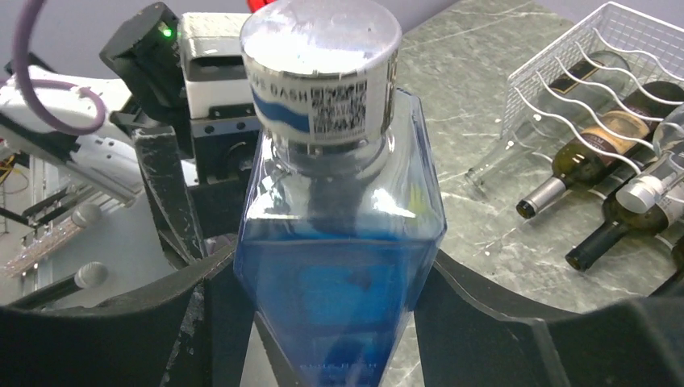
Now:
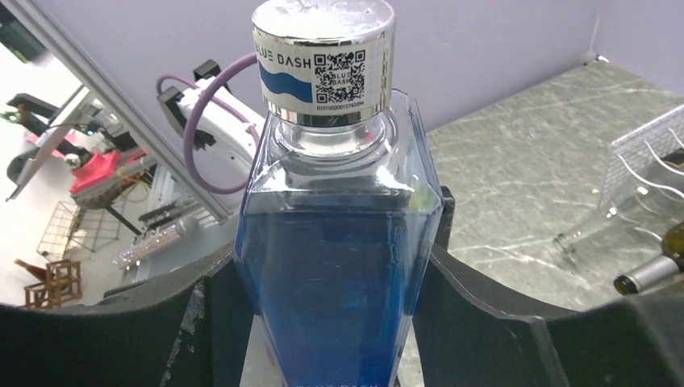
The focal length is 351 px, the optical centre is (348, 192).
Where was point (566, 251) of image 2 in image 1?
[476, 184]
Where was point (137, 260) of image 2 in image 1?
[34, 263]
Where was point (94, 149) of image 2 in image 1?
out of view
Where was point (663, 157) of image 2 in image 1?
[551, 84]
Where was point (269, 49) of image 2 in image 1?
moved
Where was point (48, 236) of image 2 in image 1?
out of view
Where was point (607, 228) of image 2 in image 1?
[510, 156]
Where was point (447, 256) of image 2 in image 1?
on the gripper
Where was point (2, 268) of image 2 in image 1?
out of view
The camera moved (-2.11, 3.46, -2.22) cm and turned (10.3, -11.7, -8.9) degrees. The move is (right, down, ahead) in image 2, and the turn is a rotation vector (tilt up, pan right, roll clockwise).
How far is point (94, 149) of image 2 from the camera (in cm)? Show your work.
Match in image 1: out of view, so can't triangulate
Depth: about 124.1 cm
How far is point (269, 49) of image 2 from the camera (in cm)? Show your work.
Match in image 1: it moved, so can't triangulate
Depth: about 7.5 cm
